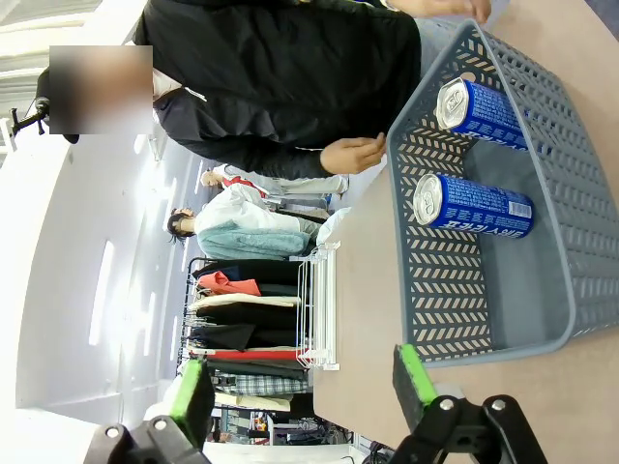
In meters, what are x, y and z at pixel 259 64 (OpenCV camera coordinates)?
(-0.090, -0.362, 0.649)

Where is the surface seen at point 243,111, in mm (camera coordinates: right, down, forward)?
(-128, -276, 699)

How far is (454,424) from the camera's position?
0.089 metres

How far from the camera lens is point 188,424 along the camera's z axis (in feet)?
0.329

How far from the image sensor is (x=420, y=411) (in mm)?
106

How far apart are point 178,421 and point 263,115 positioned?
688 mm

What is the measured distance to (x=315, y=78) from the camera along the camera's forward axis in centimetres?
66.9

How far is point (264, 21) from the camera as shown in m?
0.612

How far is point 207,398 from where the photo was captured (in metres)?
0.125

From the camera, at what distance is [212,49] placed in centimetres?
62.5

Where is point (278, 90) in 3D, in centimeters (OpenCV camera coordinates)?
(-5.4, -31.3, 67.6)

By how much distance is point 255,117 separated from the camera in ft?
2.325

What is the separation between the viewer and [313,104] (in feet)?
2.292
